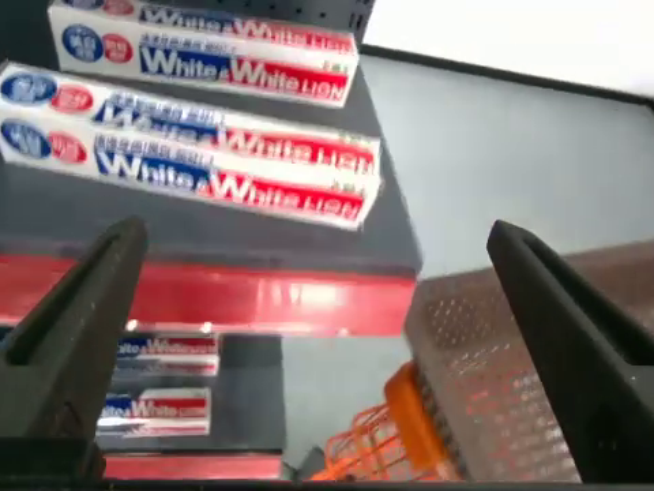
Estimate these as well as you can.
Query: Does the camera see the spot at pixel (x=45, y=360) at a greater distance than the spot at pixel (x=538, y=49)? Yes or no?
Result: no
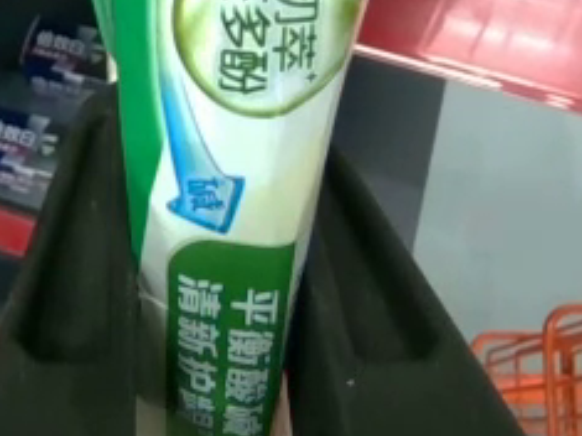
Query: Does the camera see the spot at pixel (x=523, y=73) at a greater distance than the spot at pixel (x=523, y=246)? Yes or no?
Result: no
